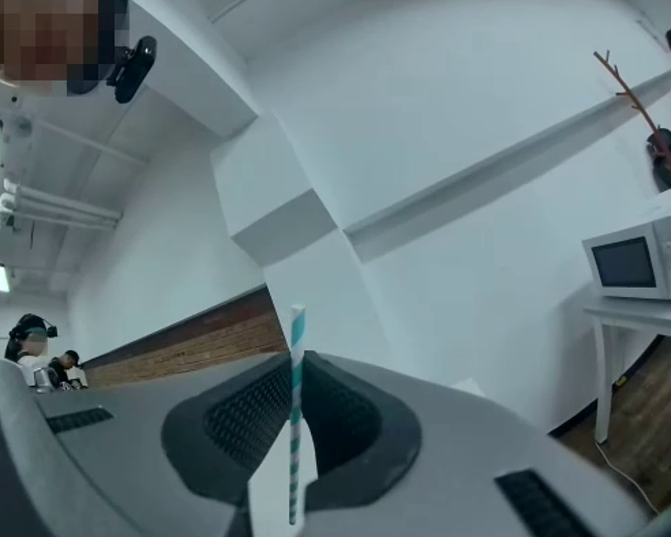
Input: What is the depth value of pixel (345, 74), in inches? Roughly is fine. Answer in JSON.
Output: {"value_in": 31}
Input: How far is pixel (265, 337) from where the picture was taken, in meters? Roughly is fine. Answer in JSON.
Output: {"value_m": 1.05}
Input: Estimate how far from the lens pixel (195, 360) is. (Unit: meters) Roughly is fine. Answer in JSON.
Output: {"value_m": 1.17}
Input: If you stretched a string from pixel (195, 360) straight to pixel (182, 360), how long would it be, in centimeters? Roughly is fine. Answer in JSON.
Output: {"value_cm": 17}
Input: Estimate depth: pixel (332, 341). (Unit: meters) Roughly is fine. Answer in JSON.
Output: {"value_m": 0.74}
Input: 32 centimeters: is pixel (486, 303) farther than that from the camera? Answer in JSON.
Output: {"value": true}
